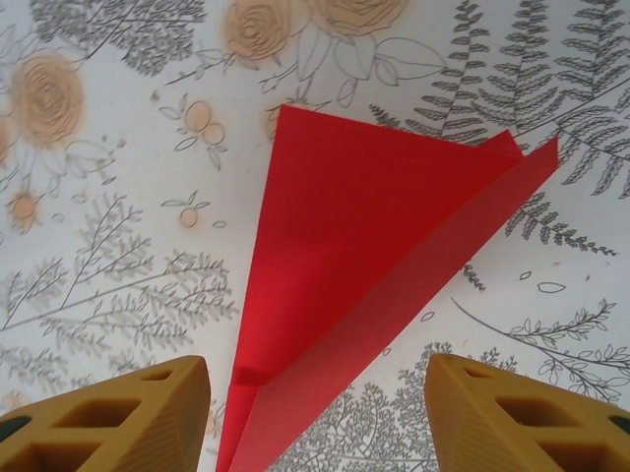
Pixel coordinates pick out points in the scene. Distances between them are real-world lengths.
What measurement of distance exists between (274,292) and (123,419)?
0.086 meters

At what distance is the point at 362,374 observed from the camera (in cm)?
15.6

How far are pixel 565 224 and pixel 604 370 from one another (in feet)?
0.175

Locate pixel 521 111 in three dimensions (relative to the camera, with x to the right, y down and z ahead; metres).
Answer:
(0.070, -0.042, 0.131)

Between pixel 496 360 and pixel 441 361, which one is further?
pixel 496 360

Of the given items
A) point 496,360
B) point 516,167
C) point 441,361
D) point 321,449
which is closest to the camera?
point 441,361

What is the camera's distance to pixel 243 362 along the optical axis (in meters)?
0.163

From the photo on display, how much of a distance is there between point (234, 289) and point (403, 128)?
9.4cm

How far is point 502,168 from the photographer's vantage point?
0.133m

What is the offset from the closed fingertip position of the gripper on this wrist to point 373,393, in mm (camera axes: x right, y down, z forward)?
(23, 30, 62)

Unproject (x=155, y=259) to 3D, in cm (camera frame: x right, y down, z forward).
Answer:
(-7.2, 1.1, 17.2)

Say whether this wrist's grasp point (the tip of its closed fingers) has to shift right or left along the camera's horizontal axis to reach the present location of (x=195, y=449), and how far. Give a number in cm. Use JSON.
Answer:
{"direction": "left", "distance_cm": 2.8}

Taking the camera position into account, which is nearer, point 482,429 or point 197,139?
point 482,429

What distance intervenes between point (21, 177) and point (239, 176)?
0.374 feet

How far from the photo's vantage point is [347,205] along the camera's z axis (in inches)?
5.69

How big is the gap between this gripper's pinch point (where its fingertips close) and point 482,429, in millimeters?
39

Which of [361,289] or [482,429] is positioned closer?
[482,429]

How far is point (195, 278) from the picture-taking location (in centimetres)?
16.9

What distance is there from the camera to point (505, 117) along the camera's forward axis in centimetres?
13.3

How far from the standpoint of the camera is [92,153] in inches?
6.85

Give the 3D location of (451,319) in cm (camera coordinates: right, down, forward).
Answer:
(5.1, 3.1, 14.5)

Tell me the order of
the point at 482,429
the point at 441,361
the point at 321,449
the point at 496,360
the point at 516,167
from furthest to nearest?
the point at 321,449 → the point at 496,360 → the point at 516,167 → the point at 441,361 → the point at 482,429

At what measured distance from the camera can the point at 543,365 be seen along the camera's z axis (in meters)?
0.139

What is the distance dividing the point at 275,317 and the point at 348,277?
0.035 metres

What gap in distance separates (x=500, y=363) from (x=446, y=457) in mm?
71

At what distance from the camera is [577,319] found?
135mm

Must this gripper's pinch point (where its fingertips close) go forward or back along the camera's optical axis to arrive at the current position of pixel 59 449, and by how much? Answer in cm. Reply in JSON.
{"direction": "back", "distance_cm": 3.4}
